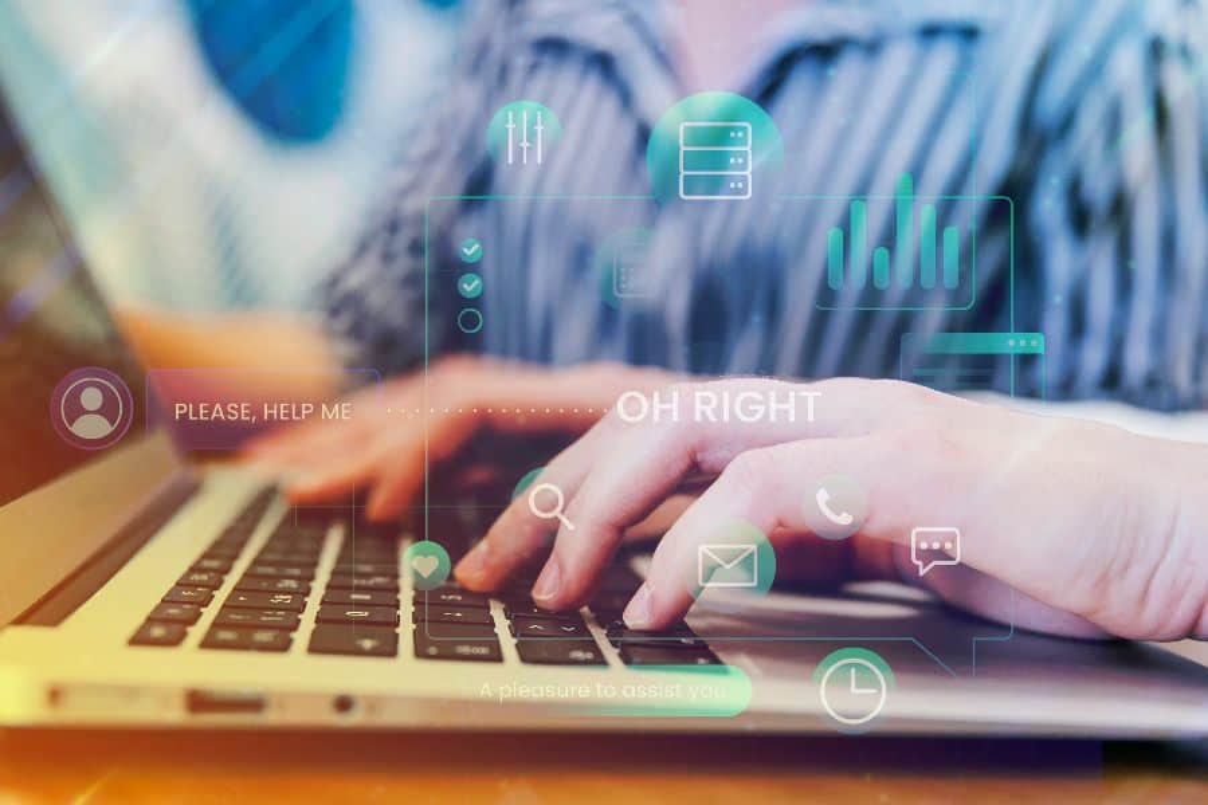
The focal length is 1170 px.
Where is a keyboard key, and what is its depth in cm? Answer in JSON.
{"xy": [667, 655], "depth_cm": 20.4}
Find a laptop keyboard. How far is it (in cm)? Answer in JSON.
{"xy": [380, 607], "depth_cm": 20.8}
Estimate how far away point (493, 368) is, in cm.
21.8
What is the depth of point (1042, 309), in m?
0.217
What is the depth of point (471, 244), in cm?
21.8
